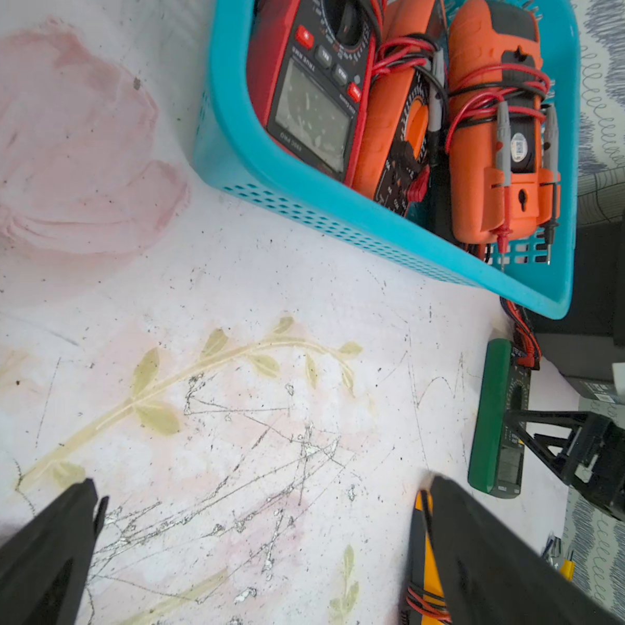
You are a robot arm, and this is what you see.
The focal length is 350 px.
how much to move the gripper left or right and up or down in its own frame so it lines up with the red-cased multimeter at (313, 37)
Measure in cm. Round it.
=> right 3 cm, up 12 cm
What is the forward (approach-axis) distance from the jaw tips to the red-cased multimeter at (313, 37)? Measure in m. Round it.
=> 0.17 m
